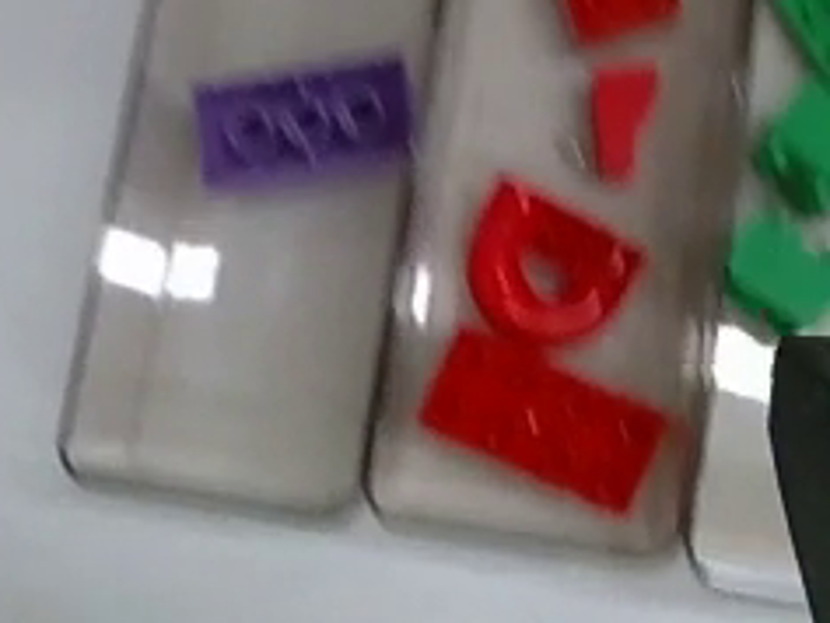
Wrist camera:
Compared with the red lego at pixel column 586, row 439, which side edge of the frame is the purple brick at pixel column 313, row 124 closer to, right or left? -> Left
Which way do you tap the red lego at pixel column 586, row 439, left or right in this view, to close the gap between it and the purple brick at pixel column 313, row 124? -> Left
